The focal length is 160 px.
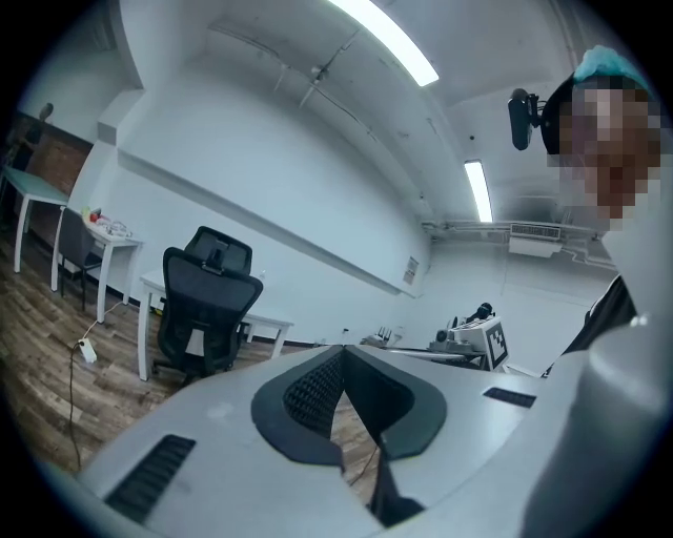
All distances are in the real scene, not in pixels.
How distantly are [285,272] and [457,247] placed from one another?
355.2 cm

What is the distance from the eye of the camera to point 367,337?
2826mm

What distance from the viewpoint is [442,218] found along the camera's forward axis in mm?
2840

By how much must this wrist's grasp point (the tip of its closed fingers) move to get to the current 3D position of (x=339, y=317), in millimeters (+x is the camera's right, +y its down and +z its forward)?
(-7, 718, 2303)

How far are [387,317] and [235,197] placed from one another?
3161 millimetres

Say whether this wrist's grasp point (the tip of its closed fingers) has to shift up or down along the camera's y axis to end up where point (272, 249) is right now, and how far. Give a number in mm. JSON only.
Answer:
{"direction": "up", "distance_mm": 272}

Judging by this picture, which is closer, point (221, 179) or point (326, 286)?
point (221, 179)

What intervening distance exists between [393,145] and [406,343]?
12.206ft

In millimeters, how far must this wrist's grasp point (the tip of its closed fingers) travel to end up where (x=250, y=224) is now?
1824

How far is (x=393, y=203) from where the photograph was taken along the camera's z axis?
2.570 metres

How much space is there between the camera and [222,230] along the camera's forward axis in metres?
1.419

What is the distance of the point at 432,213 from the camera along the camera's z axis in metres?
2.611

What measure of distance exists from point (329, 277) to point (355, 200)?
45.90 inches

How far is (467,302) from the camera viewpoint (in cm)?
257.5

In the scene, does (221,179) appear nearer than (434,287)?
Yes

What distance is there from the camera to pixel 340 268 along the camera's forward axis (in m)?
2.261

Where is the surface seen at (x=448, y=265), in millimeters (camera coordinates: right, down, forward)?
(2414, -71, 3110)

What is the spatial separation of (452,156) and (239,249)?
258.5cm

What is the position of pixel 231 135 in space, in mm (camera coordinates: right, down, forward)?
(-1123, -1404, 1181)

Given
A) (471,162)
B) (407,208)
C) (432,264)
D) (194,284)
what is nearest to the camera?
(194,284)

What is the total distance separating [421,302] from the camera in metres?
3.307

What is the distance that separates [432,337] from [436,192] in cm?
279.4

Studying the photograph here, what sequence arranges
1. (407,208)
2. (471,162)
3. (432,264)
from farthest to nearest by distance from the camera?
(432,264) > (407,208) > (471,162)

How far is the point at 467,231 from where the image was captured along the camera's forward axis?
274.3 centimetres

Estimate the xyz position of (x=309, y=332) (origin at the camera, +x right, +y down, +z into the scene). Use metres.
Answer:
(-0.423, 0.924, 2.173)

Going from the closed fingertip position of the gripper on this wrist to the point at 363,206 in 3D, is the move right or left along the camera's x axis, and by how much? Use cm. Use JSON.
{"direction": "right", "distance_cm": 34.7}
